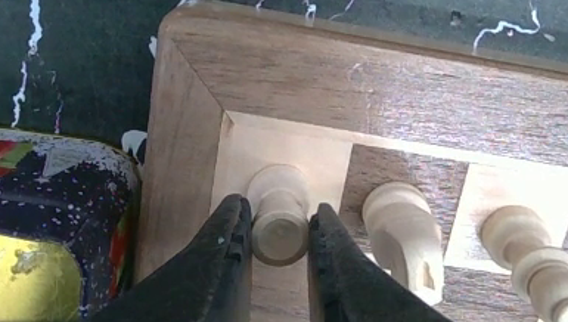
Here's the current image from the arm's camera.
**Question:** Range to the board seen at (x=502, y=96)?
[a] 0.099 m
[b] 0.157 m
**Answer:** b

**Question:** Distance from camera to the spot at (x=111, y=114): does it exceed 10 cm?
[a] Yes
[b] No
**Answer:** a

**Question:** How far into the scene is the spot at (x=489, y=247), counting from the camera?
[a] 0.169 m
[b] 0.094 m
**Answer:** a

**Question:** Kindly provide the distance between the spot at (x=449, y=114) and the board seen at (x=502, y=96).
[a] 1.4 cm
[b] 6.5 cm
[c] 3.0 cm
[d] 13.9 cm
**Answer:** a

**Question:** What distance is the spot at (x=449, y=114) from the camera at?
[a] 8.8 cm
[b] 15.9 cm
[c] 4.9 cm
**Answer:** b

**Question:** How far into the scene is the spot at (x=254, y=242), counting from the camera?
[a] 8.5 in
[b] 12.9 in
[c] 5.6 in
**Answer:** c

